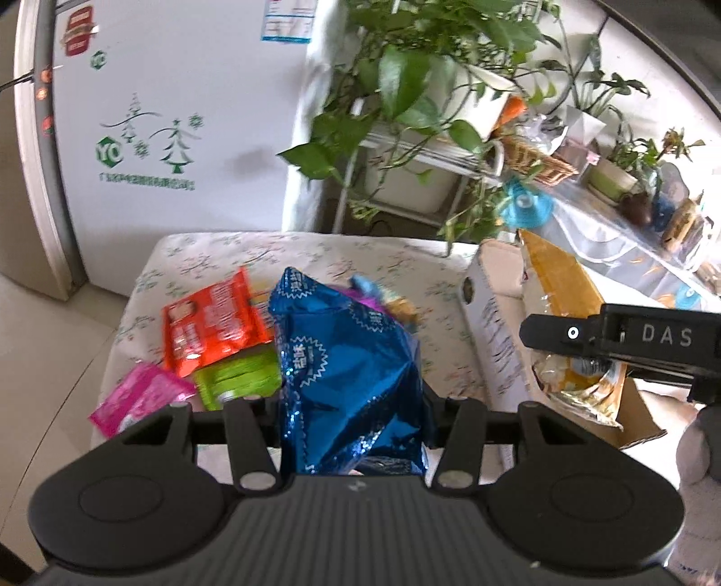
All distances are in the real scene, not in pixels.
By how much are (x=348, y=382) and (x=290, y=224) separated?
458 millimetres

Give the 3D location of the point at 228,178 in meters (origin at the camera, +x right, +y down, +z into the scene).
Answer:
(-0.187, -0.181, 0.440)

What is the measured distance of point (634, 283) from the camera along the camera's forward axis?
571 mm

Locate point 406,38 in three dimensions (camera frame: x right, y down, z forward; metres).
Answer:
(0.065, -0.347, 0.337)

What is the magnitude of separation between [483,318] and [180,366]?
0.321m

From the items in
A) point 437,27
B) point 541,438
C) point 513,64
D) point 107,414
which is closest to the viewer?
point 541,438

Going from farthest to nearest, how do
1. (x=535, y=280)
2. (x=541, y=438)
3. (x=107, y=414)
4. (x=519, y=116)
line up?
(x=519, y=116), (x=107, y=414), (x=535, y=280), (x=541, y=438)

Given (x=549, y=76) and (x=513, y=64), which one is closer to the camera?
(x=513, y=64)

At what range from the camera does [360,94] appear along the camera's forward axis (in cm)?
45.8

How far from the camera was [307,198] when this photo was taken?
57.2cm

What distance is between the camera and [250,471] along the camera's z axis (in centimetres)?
6.2

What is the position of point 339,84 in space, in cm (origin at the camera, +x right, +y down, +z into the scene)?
(-2.8, -36.1, 46.9)

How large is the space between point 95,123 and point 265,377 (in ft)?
1.735

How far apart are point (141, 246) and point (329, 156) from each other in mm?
422

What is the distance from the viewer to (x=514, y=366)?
28.8 cm

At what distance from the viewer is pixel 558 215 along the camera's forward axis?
0.528 meters

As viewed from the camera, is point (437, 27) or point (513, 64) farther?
point (513, 64)

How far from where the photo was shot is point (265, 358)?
0.965 feet

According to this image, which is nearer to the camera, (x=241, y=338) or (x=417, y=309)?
(x=241, y=338)

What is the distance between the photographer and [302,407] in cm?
8.9

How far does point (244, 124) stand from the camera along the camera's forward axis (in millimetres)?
384

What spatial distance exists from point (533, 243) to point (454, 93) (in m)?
0.284

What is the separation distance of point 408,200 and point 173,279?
546 millimetres
